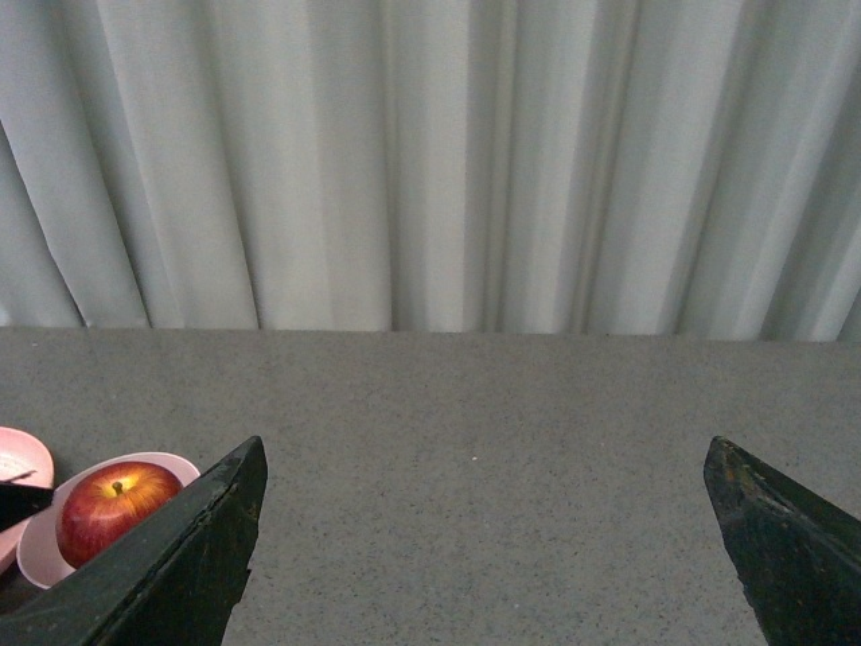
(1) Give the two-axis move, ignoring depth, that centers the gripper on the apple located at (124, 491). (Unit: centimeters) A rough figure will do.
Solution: 21 cm to the left, 20 cm down
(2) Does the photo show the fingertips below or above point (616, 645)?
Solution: above
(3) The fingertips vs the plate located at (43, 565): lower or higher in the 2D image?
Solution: higher
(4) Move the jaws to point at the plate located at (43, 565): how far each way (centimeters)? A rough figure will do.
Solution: 28 cm to the left, 27 cm down
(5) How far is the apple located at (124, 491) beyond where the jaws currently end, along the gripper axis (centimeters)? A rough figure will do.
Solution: ~17 cm
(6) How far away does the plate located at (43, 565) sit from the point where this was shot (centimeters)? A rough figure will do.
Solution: ~38 cm
